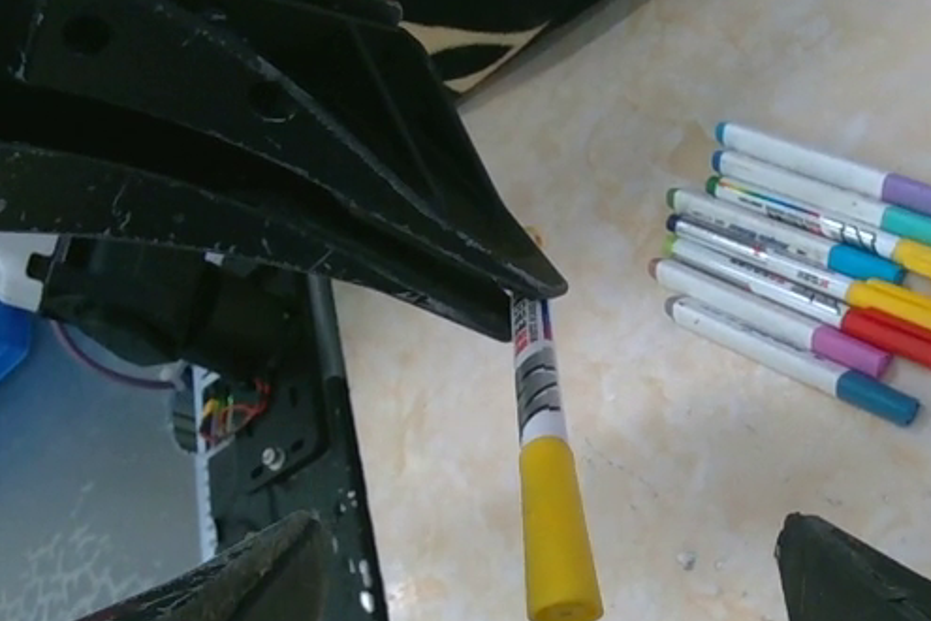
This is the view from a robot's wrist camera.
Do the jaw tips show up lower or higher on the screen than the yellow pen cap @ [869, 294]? The jaw tips are lower in the shot.
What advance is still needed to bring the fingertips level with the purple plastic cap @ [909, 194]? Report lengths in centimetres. 20.2cm in the pointing direction.
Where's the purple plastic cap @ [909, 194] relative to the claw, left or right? Hmm, right.
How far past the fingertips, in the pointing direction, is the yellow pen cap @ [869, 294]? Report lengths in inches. That'd be 6.6in.
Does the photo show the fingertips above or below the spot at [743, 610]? In the photo, the fingertips are above the spot at [743, 610].
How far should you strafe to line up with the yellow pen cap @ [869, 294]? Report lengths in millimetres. That's 121mm to the right.
